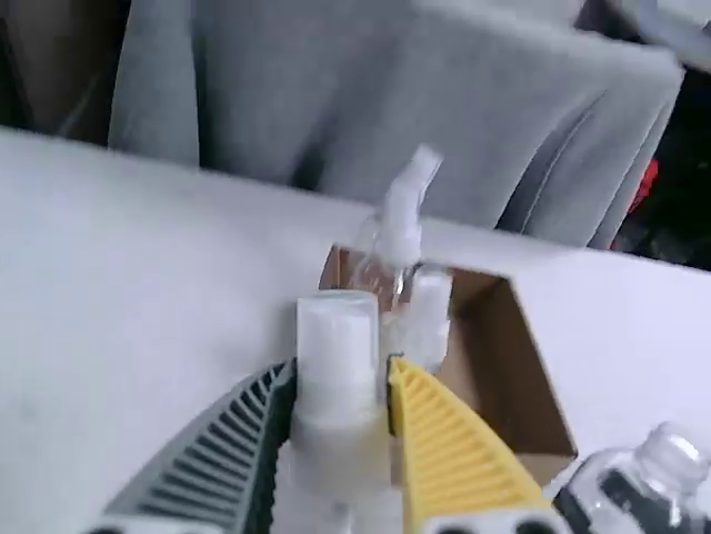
**Pixel column 468, row 317 or pixel column 338, row 193, which one's closer?**
Pixel column 468, row 317.

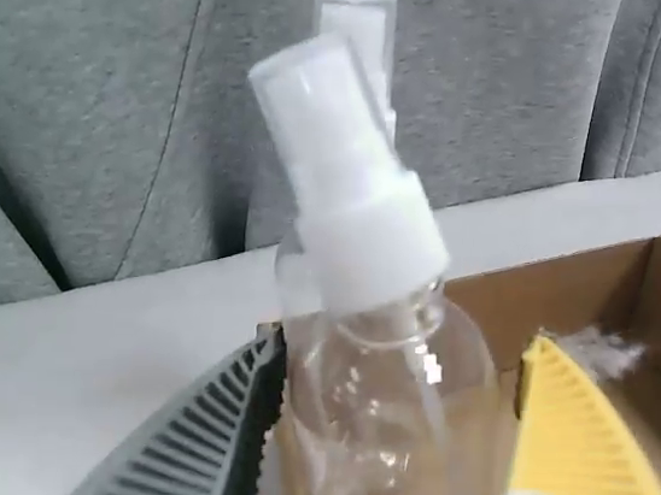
**Pixel column 7, row 459 or pixel column 575, row 223, which one's closer?**
Pixel column 7, row 459.

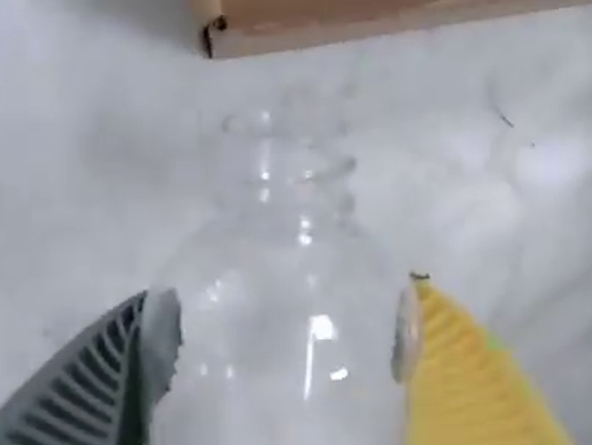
**Pixel column 64, row 36 or pixel column 424, row 414, which one's closer?**
Pixel column 424, row 414.

